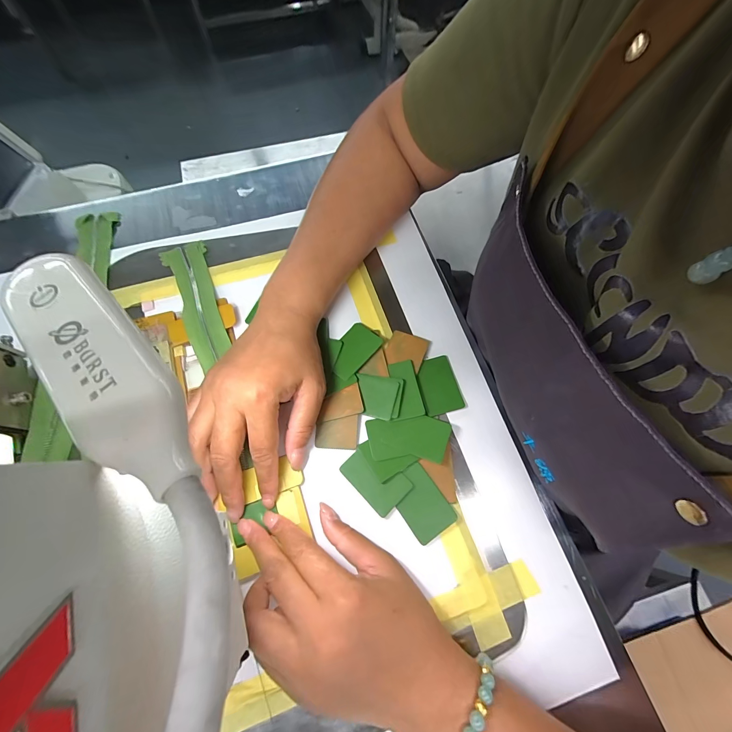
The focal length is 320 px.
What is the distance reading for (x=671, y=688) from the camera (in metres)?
0.35

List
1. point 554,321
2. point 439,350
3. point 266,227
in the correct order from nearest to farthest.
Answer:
point 554,321
point 439,350
point 266,227

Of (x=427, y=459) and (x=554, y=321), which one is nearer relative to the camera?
(x=554, y=321)

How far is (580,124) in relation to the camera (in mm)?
187

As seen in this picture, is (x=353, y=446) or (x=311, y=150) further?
(x=311, y=150)

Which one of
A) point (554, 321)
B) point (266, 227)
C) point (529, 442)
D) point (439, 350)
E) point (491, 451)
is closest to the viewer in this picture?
point (554, 321)

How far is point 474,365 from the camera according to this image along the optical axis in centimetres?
29.0

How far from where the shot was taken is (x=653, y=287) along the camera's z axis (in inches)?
6.17

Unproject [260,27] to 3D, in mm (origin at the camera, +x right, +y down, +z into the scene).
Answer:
(-635, -2042, 1913)

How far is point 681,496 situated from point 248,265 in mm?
370

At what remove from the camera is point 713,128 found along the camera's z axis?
13.5 centimetres

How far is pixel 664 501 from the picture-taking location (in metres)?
0.16

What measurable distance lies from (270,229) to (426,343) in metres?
0.21

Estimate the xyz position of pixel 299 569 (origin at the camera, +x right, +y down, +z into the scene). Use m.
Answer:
(-0.041, 0.127, 0.198)

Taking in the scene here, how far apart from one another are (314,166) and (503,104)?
23.1cm

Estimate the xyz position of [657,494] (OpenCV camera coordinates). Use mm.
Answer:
(151, 67, 164)

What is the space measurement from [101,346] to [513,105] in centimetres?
28.7

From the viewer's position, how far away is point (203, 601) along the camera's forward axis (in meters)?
0.06

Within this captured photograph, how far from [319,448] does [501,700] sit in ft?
0.61

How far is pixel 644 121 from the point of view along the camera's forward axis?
159 mm

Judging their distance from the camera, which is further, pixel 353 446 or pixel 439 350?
pixel 439 350

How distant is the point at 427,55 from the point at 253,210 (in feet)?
0.71

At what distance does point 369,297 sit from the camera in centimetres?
31.7
